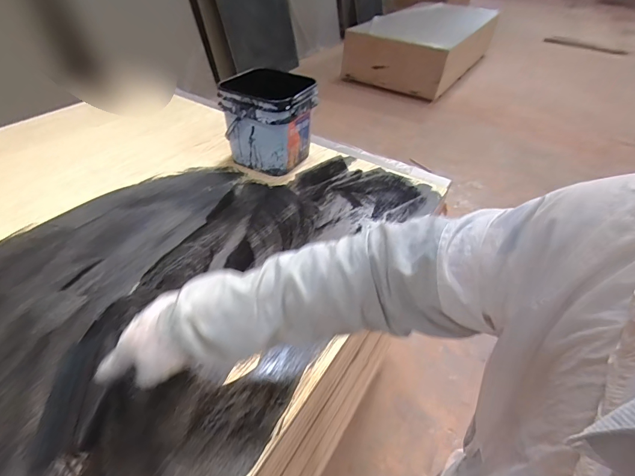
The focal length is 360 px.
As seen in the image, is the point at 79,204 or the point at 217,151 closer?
the point at 79,204

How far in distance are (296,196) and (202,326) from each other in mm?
523

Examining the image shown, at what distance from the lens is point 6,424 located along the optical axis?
0.455 metres

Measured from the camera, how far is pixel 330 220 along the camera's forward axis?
816 millimetres

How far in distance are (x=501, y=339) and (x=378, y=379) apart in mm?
1263

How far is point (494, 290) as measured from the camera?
0.309 m

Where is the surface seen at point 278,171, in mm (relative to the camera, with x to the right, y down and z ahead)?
(-100, -171, 918)

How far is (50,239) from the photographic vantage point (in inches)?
27.96

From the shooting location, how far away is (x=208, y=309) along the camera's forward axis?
15.60 inches

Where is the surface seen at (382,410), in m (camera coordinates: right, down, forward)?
(0.260, 0.695, 1.432)

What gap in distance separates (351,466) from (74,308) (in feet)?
3.635

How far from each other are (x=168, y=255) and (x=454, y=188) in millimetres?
2374

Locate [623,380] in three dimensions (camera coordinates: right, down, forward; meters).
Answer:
(0.175, 0.082, 0.204)

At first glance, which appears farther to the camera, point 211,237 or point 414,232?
point 211,237

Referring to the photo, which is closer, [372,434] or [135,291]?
[135,291]

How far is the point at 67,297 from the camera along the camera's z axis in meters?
0.612

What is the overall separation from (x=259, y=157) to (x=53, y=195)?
47.4 centimetres

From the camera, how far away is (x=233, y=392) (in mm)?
513

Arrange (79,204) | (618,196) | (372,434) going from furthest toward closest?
(372,434) → (79,204) → (618,196)

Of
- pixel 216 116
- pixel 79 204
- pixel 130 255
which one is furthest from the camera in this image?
pixel 216 116

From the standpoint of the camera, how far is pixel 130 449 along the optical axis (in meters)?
0.449

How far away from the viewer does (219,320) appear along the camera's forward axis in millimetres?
396

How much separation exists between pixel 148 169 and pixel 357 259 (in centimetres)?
75.8
